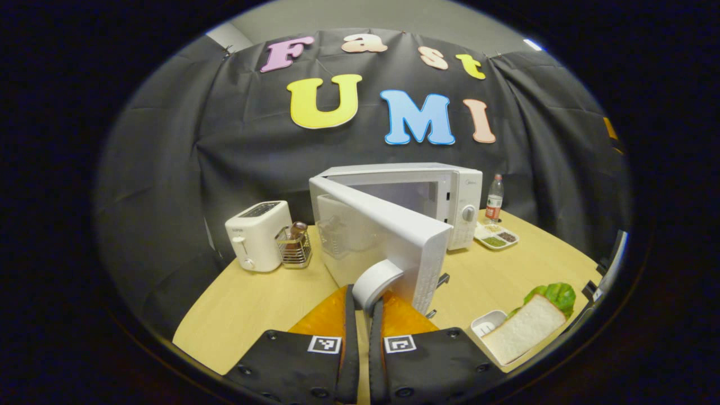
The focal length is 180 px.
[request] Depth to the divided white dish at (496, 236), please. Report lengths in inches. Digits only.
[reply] 19.8
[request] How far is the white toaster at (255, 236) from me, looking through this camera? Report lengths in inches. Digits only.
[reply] 15.7
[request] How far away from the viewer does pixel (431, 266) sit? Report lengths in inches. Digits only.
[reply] 4.4
